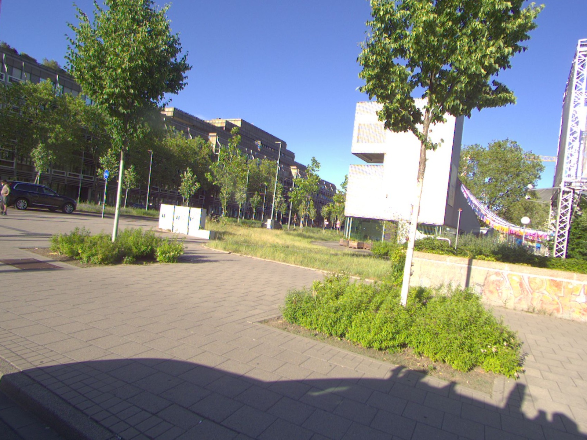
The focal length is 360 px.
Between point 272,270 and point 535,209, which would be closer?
point 272,270

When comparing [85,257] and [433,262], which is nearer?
[85,257]

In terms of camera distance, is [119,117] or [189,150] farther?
[189,150]

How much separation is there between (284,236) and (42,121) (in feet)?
140

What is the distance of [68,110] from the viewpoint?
2126 inches

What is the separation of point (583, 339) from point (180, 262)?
8.29m

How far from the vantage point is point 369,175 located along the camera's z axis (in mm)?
34682

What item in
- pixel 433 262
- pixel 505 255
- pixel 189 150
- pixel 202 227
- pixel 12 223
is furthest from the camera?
pixel 189 150

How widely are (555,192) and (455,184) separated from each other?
18.9 metres

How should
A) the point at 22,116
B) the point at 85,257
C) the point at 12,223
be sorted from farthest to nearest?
the point at 22,116 > the point at 12,223 > the point at 85,257

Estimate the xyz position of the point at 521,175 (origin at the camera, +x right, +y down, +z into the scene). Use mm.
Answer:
(39539, -7421, 61104)

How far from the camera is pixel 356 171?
35410mm

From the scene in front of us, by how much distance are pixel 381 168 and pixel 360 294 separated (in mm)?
30022

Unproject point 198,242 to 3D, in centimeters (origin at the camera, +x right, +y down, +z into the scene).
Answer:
(-397, 94, 1543)

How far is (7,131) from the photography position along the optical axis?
48.7m

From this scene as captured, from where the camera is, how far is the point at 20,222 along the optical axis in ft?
52.7

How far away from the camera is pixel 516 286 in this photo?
7.57 m

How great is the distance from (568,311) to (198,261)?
27.9ft

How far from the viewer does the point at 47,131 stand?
50.5 meters

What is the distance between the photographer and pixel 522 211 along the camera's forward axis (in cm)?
6185

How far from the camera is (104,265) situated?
25.5 feet

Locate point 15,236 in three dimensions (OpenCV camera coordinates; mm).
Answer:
(-8177, 476, 11093)

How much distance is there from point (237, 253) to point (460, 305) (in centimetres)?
812
